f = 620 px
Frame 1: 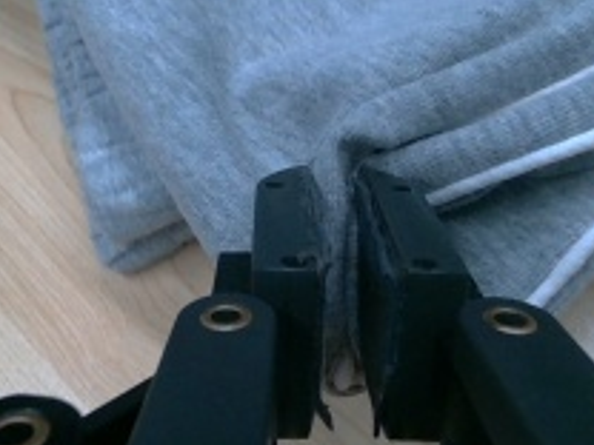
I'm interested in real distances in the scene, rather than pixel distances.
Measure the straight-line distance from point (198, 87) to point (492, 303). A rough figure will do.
3 inches
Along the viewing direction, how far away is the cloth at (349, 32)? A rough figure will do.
5 inches
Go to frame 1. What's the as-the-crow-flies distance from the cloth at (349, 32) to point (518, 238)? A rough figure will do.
2 inches
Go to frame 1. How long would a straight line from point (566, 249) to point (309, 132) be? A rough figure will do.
2 inches
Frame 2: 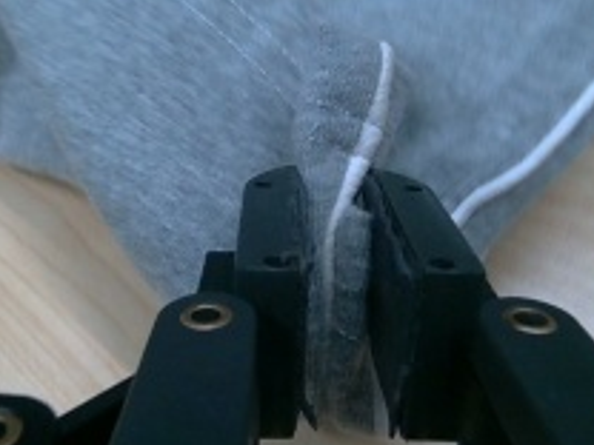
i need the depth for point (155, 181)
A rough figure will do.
5 inches
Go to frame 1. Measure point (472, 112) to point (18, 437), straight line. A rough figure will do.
3 inches
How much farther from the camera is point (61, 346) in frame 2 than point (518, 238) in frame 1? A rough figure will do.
1 inch
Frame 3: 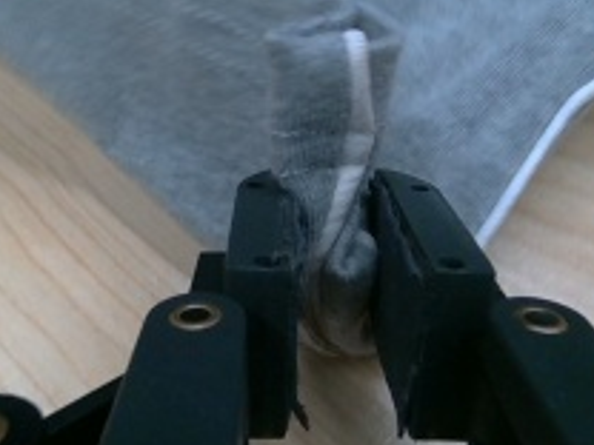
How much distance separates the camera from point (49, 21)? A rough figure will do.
5 inches
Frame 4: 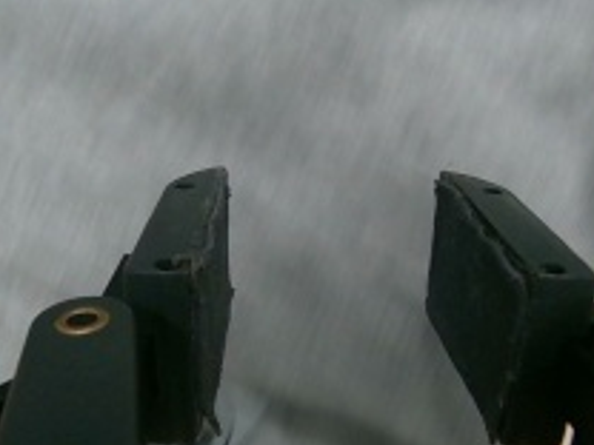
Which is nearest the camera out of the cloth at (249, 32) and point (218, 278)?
point (218, 278)
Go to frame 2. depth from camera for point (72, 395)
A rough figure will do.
5 inches
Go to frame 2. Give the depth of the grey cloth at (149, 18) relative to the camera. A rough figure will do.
5 inches
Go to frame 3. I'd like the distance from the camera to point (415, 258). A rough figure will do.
3 inches
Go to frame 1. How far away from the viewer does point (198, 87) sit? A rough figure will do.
5 inches
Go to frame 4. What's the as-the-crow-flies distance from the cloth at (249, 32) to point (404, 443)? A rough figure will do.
3 inches
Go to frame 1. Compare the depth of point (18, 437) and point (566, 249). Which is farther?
point (566, 249)
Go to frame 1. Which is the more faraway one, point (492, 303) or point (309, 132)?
point (309, 132)
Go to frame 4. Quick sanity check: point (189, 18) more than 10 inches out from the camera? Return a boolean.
false
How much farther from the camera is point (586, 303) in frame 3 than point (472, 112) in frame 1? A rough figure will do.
1 inch
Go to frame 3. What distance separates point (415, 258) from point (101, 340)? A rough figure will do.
3 inches
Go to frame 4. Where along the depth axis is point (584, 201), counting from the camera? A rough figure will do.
4 inches
